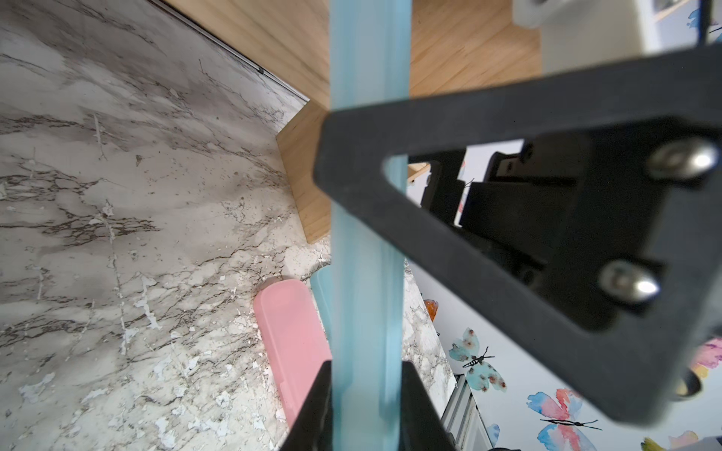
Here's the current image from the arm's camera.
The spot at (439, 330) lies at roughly 72.7 cm from the camera.
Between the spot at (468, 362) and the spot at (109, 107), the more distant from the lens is the spot at (468, 362).
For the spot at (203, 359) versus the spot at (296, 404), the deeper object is the spot at (296, 404).
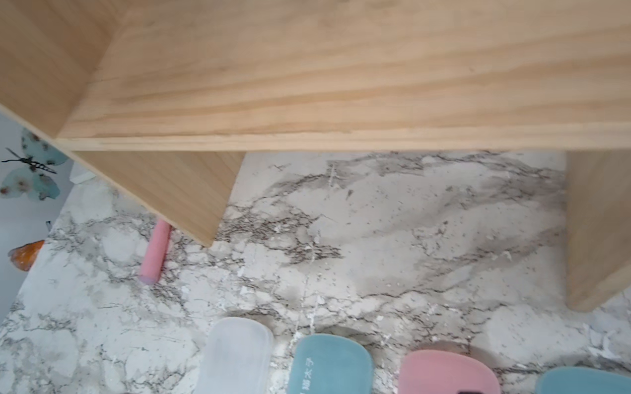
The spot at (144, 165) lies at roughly 33.0 cm from the camera.
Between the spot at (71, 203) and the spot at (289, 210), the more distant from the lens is the spot at (71, 203).
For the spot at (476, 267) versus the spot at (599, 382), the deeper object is the spot at (476, 267).
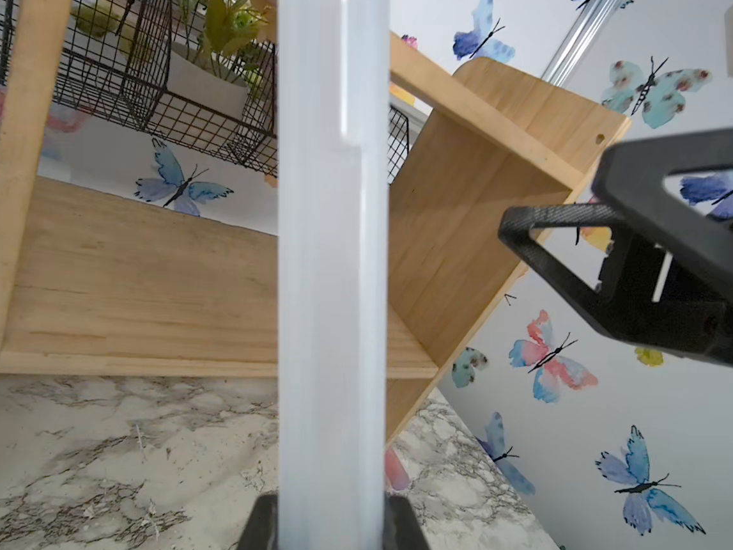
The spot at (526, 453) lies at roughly 80.6 cm from the camera.
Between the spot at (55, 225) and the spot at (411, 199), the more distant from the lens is the spot at (411, 199).
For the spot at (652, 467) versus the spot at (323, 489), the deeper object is the spot at (652, 467).
